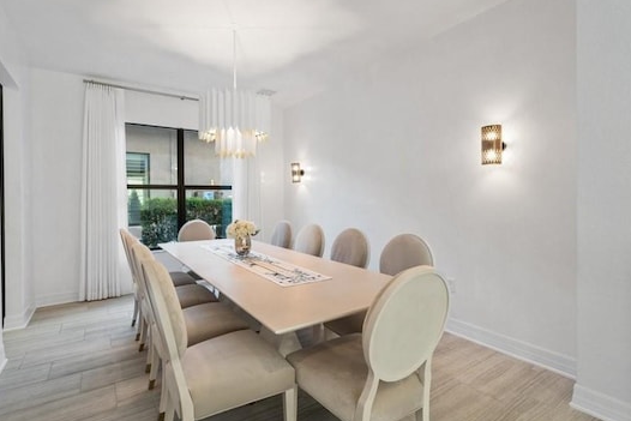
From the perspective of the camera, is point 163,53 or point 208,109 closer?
point 208,109

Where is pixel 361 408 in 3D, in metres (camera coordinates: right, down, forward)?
(0.17, 0.76, 1.30)

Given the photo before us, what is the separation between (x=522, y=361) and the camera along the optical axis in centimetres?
259

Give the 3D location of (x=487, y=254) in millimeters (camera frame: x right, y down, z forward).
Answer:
(1412, 363, 2831)

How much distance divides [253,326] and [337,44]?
2706 millimetres

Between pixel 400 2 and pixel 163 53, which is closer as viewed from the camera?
pixel 400 2

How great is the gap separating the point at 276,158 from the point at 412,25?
3005 mm

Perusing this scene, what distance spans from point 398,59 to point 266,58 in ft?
4.54

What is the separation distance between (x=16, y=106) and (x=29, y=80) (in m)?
0.69

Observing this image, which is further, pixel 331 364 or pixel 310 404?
pixel 310 404

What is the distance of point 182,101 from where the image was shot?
450 centimetres

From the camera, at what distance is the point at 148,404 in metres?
1.94

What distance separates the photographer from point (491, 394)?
7.09ft

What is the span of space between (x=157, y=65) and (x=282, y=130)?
89.9 inches

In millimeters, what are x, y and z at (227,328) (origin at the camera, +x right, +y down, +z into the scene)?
(-547, 715, 1982)

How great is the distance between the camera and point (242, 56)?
3.36m

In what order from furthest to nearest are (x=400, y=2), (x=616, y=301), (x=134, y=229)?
(x=134, y=229)
(x=400, y=2)
(x=616, y=301)

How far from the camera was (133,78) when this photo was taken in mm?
3893

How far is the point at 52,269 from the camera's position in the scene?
11.9 ft

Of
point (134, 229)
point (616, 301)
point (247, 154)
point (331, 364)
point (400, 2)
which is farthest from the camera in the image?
point (134, 229)

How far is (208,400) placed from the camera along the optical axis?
1377 millimetres

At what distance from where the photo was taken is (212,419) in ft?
6.05

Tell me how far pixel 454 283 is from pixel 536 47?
6.48ft
